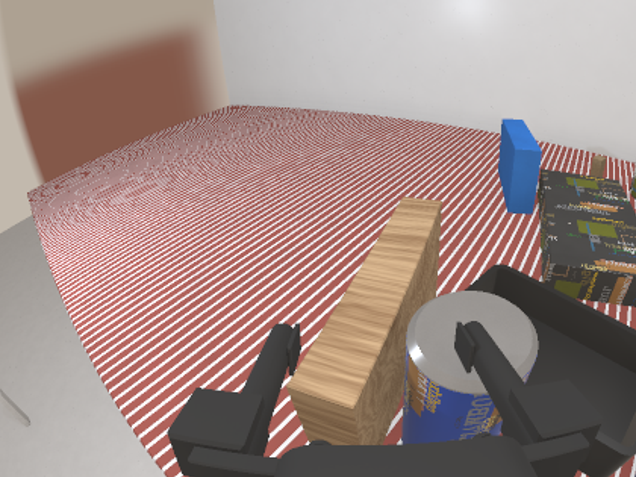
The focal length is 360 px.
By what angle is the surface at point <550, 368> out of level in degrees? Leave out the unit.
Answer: 0
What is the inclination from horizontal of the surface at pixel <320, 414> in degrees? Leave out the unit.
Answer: 90
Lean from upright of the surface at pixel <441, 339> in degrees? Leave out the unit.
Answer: 90
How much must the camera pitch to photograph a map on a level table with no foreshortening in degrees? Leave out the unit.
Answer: 57
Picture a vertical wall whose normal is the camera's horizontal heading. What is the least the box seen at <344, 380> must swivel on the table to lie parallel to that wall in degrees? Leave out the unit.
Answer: 63
